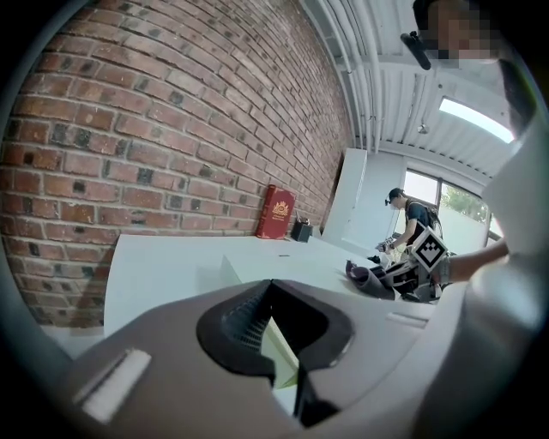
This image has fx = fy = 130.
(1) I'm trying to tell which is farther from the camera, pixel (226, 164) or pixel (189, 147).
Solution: Pixel (226, 164) is more distant.
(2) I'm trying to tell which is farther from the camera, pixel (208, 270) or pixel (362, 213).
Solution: Pixel (362, 213) is more distant.
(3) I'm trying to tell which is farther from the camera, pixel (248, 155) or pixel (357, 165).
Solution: Pixel (357, 165) is more distant.
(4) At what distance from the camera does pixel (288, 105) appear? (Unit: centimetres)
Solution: Its depth is about 56.4 centimeters.
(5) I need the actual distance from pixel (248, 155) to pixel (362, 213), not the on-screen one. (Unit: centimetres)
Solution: Straight line: 272.6 centimeters.
